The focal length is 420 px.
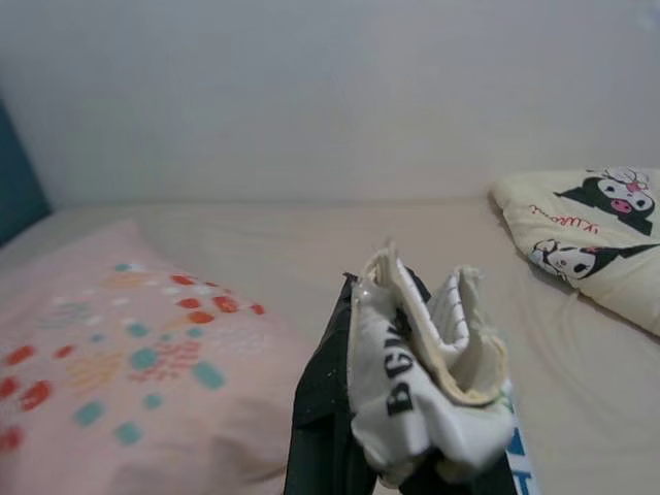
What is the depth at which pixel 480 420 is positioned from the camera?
0.062 metres

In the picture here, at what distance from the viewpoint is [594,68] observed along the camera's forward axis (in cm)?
98.1

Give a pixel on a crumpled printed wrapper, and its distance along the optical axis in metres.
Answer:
(424, 382), 0.066 metres

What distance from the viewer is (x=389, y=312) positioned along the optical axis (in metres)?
0.072

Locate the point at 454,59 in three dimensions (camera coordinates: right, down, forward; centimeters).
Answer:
(27.9, -43.4, 97.5)

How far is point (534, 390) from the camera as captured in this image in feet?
1.989

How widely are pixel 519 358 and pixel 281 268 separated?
479 mm

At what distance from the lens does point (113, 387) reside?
1.414 ft

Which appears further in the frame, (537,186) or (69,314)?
(537,186)

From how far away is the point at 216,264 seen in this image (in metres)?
0.902

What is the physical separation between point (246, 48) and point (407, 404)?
3.460ft

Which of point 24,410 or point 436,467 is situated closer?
point 436,467

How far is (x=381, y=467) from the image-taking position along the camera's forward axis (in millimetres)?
69

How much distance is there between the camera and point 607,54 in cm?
96.5

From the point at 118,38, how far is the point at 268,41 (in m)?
0.353

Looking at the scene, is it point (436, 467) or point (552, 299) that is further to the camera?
point (552, 299)

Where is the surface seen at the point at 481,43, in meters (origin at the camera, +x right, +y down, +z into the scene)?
(0.335, -0.461, 0.957)

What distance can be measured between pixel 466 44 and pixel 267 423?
906 mm
